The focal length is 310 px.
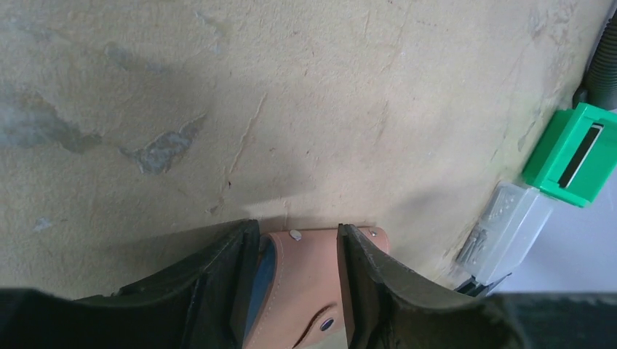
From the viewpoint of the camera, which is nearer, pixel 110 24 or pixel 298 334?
pixel 110 24

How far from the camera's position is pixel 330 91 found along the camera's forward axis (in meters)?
0.15

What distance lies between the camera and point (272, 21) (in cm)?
11.7

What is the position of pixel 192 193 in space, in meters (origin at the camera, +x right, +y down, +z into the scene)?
(-0.048, 0.007, 0.125)

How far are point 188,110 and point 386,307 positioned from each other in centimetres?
9.0

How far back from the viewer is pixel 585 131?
1.343 feet

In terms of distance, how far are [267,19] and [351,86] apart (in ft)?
0.19

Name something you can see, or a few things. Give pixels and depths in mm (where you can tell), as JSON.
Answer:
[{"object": "card holder", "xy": [305, 284], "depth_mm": 163}, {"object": "blue credit card", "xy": [260, 286], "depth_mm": 150}, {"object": "clear compartment box", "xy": [506, 232]}]

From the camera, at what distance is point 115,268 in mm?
117

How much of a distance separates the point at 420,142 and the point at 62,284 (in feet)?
0.70

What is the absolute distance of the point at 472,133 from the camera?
11.09 inches

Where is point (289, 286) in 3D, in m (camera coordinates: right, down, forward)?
(-0.011, 0.055, 0.154)

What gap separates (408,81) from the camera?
187 millimetres

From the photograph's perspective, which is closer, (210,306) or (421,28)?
(210,306)

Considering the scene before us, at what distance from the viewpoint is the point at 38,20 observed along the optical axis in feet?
0.25

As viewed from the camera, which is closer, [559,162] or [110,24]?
[110,24]

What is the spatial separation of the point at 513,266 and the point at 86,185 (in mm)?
565

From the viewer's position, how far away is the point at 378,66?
164mm
